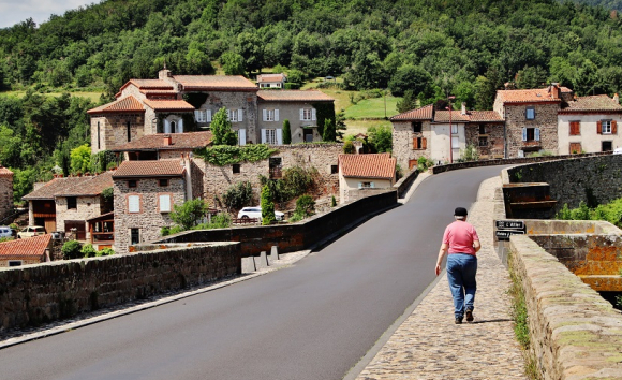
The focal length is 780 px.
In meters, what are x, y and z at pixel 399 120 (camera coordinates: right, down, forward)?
(8.09, -6.33, 71.24)

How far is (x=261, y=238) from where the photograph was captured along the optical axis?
76.5 feet

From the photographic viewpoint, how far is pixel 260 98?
77.1 meters

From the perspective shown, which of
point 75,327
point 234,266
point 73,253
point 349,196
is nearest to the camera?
point 75,327

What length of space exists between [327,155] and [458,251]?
55.8m

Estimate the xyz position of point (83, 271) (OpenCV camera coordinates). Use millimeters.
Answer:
(-3683, 1308, 12571)

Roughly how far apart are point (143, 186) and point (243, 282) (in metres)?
44.7

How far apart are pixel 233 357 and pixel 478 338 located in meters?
3.21

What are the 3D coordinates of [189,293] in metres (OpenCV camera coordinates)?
(-2.38, 2.02, 15.23)

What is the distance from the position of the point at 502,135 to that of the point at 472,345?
66.6 metres

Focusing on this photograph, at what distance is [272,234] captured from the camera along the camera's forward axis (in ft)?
77.4

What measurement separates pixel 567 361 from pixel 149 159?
6402cm

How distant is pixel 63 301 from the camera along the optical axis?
12030 millimetres

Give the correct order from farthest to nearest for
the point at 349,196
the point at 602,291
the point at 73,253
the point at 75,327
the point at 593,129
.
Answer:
the point at 593,129, the point at 73,253, the point at 349,196, the point at 602,291, the point at 75,327

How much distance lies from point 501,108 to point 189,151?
3017 cm

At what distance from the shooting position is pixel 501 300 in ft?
43.6

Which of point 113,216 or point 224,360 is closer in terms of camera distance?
point 224,360

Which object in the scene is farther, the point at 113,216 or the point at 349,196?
the point at 113,216

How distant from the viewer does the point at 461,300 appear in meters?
11.2

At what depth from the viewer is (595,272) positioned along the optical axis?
15.3m

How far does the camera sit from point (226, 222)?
58.7 meters

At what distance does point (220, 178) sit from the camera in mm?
64531
